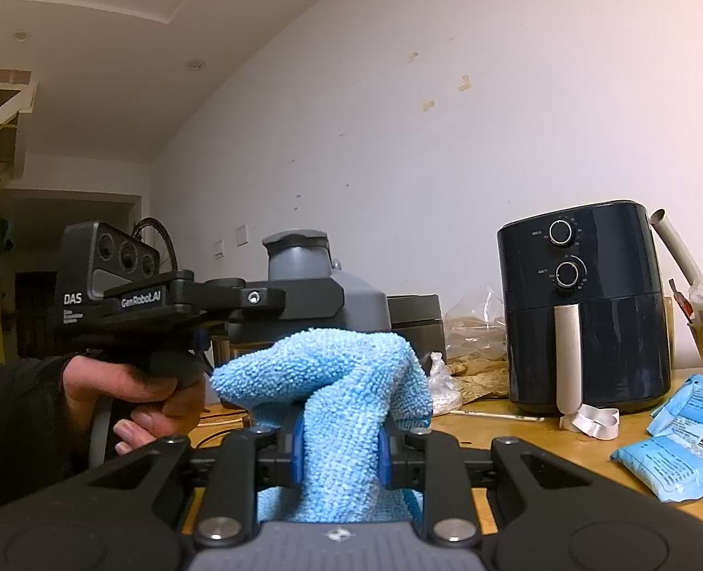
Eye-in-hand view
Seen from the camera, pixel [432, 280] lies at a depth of 1.148 metres.
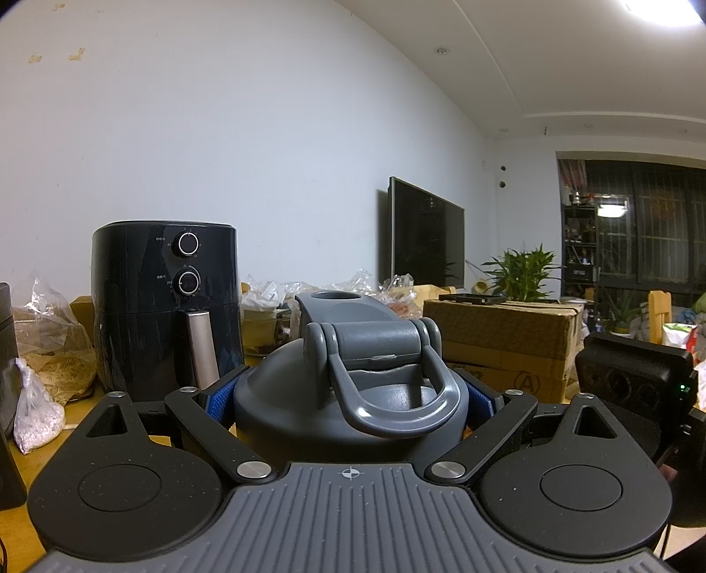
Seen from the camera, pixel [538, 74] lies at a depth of 1.675 metres.
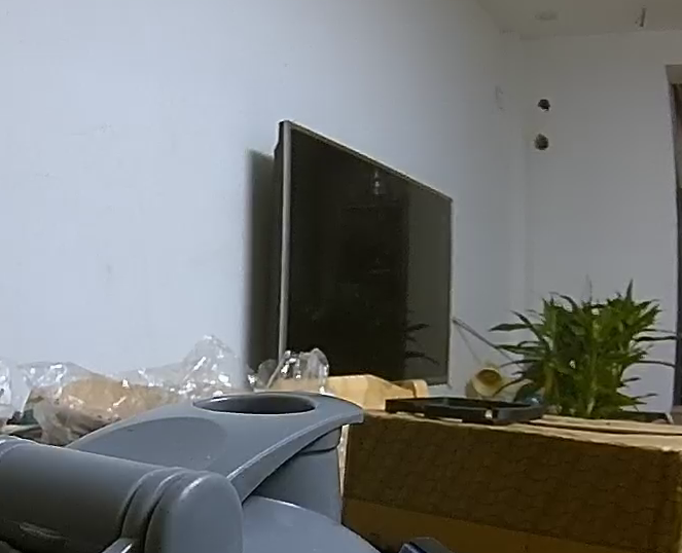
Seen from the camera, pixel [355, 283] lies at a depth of 1.834 metres.
